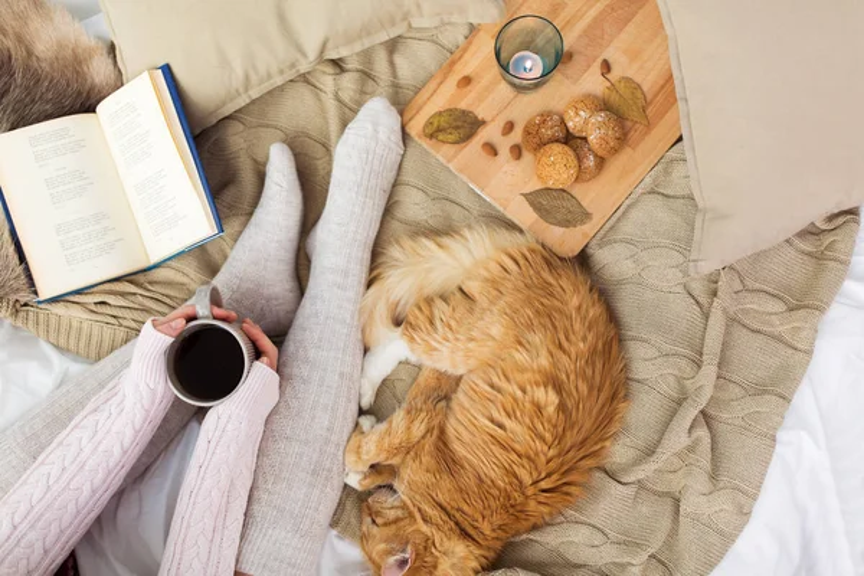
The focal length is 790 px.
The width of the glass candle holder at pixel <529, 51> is 7.4 centimetres.
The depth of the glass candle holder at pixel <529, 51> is 88.5 centimetres.
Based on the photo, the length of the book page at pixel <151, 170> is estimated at 18.9 centimetres.
